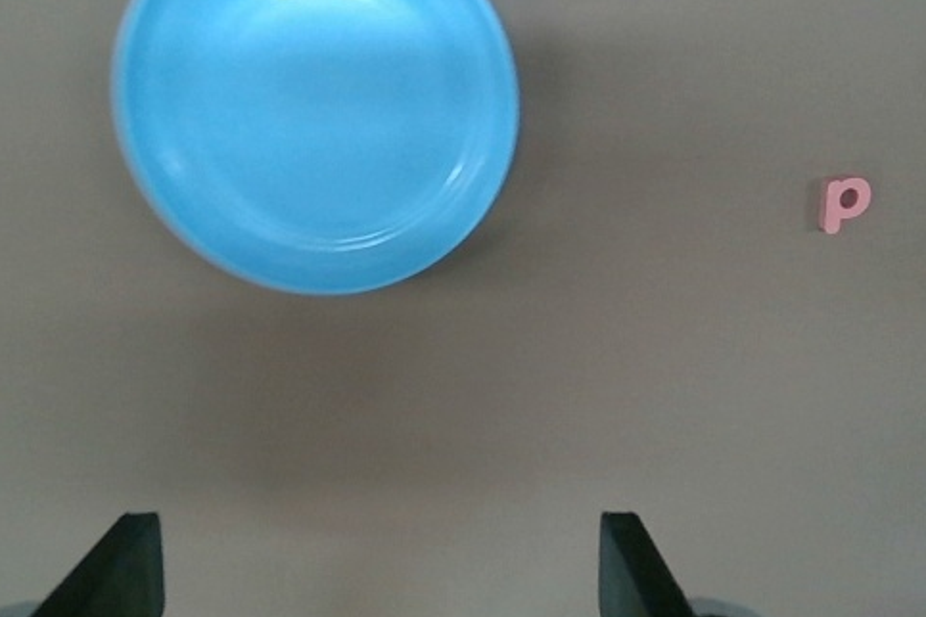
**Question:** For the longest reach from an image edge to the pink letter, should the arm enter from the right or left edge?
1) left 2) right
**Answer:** 1

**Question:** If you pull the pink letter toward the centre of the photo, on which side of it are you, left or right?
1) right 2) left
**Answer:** 2

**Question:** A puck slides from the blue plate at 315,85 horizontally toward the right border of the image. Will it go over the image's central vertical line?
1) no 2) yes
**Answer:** 2

